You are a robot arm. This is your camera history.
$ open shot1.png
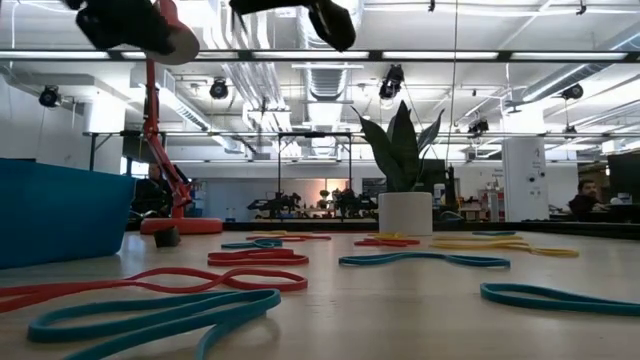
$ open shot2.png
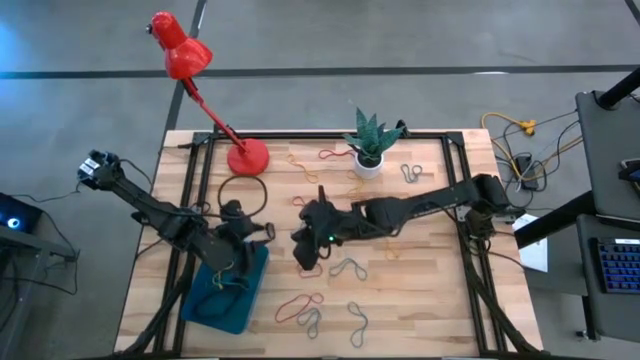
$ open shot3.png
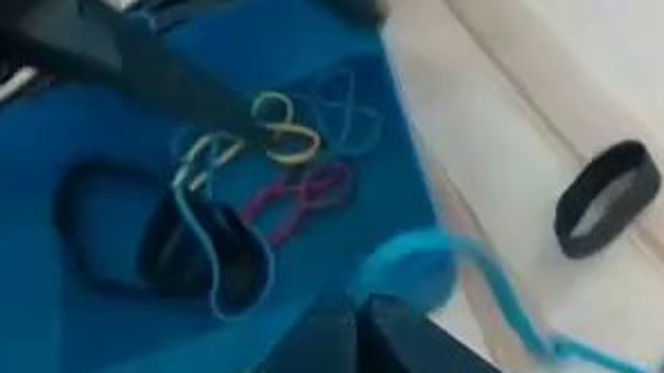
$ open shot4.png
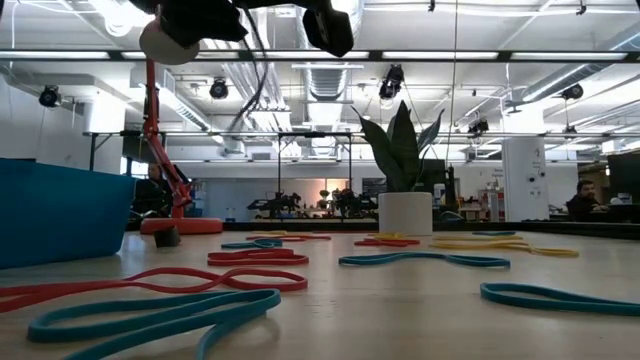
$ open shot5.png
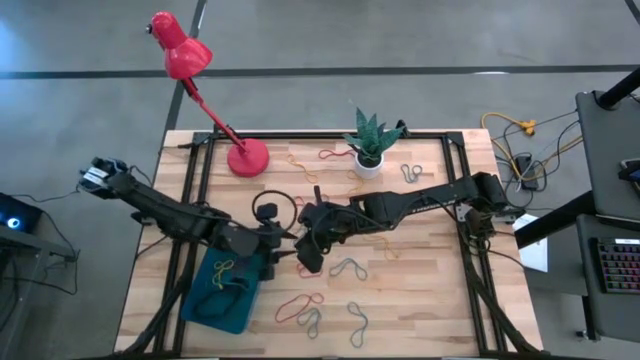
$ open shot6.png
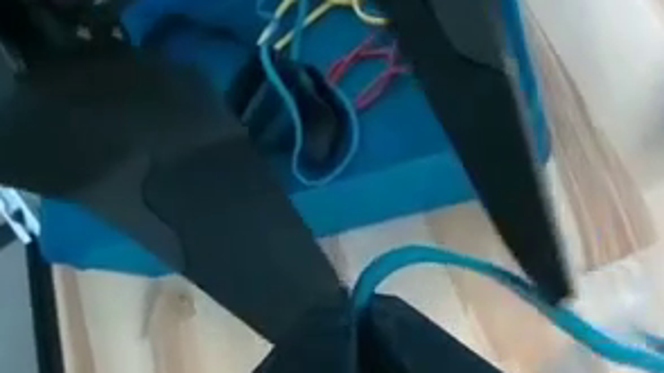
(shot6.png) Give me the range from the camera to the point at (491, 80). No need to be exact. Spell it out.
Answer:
ten centimetres
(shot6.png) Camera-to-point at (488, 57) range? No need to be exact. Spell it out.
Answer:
ten centimetres
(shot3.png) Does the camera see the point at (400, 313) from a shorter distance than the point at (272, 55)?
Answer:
yes
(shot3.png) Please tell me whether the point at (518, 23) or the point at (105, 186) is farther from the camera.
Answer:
the point at (105, 186)
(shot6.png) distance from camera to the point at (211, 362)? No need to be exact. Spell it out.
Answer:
thirty-seven centimetres
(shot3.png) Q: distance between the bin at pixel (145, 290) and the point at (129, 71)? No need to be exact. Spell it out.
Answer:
twenty-eight centimetres
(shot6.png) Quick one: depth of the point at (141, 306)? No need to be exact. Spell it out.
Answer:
forty-one centimetres
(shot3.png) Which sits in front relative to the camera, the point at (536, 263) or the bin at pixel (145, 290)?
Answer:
the point at (536, 263)
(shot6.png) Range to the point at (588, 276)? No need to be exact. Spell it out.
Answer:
thirty centimetres
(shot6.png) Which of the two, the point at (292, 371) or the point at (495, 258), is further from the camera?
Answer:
the point at (495, 258)
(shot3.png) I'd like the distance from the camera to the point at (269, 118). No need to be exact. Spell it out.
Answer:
forty-three centimetres
